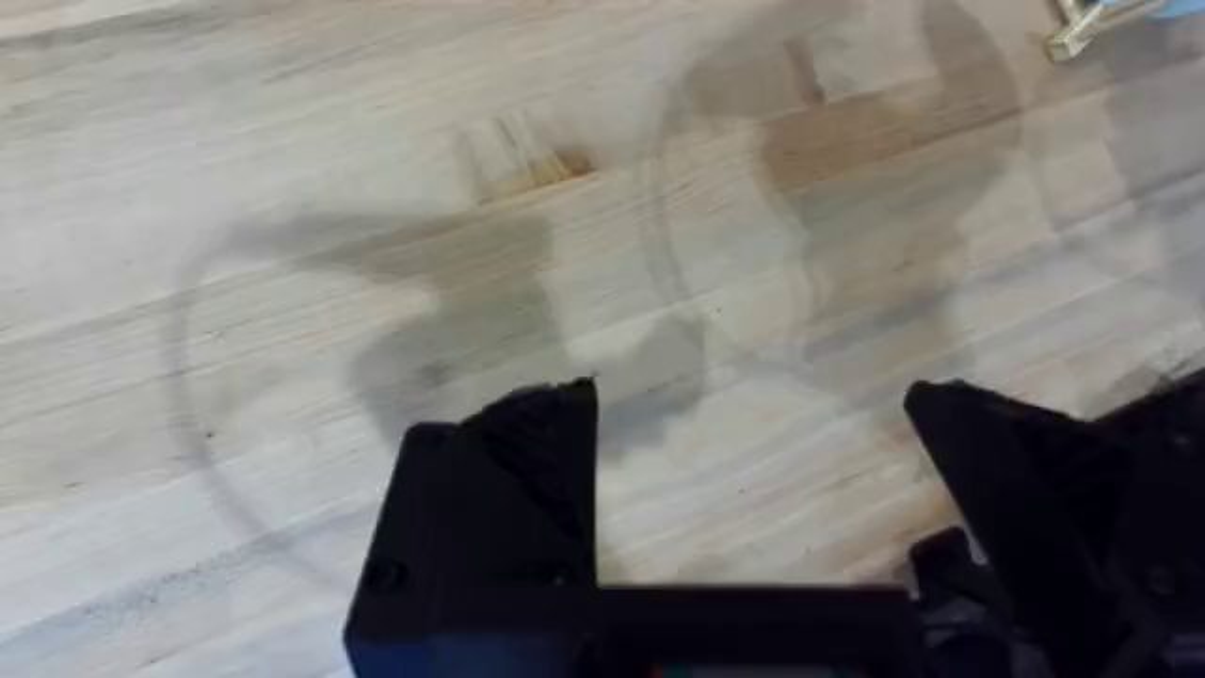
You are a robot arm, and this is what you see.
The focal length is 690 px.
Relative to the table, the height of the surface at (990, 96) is 0.000 m.
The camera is 0.406 m above the table.
